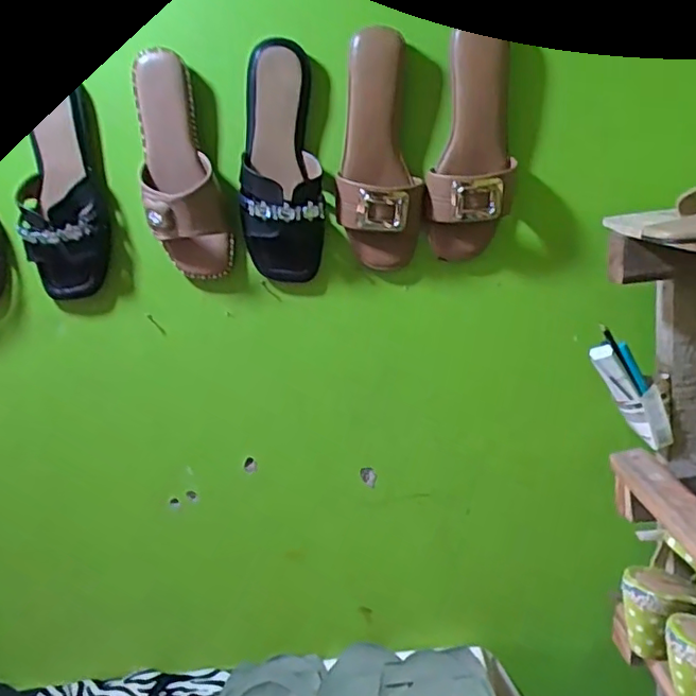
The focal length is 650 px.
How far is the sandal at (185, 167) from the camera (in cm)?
71.9
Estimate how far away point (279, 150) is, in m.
0.693
